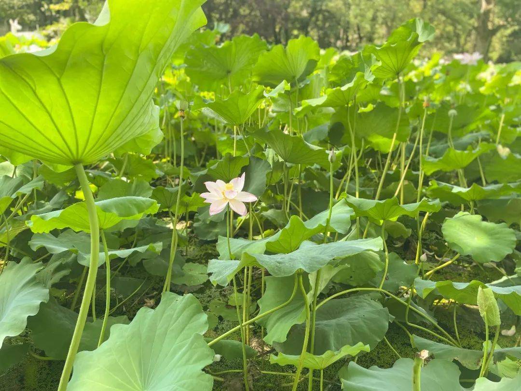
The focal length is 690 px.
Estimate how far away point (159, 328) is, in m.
1.955
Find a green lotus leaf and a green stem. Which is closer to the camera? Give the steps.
Green lotus leaf: at (313, 256), depth ~ 196.2 cm
Green stem: at (177, 210), depth ~ 254.1 cm
Depths: 196.2 < 254.1
Closer: green lotus leaf
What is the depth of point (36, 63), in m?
1.662
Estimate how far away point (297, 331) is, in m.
2.244
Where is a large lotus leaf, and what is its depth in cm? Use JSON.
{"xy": [291, 233], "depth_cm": 208.6}
